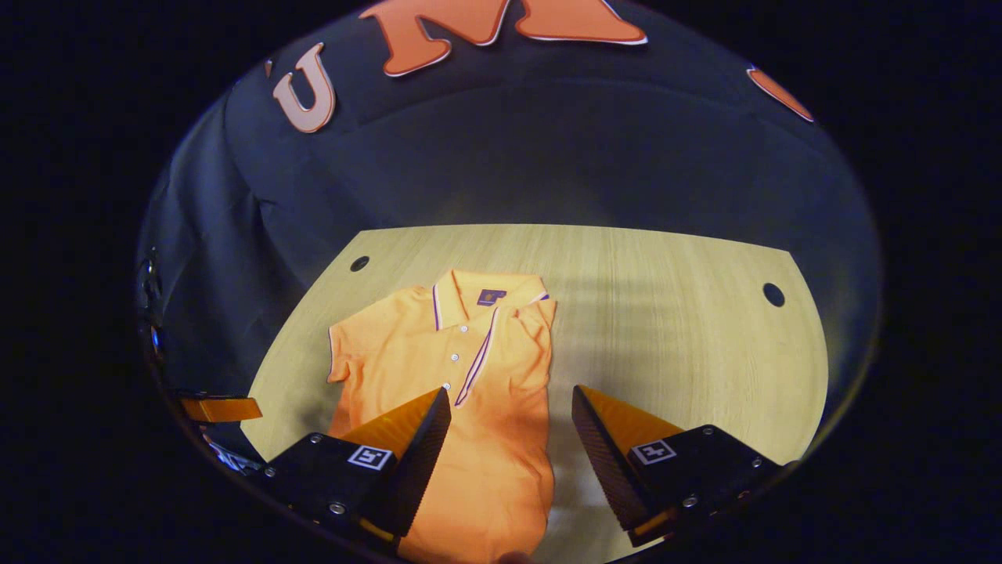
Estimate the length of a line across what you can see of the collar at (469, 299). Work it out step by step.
Physical size ≈ 14.1 cm
Opposite edges: (433, 298), (528, 303)
Size in the image = √((528 − 433)² + (303 − 298)²) = 95 px
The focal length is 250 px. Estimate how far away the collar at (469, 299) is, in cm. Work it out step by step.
Depth = focal length × physical size ÷ size in the image = 250 × 14.1 ÷ 95 = 37.1 cm
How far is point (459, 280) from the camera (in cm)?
39.7
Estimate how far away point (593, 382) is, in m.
0.24
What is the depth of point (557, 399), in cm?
23.2
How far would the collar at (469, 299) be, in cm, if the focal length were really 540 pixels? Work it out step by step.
Depth = focal length × physical size ÷ size in the image = 540 × 14.1 ÷ 95 = 80.1 cm
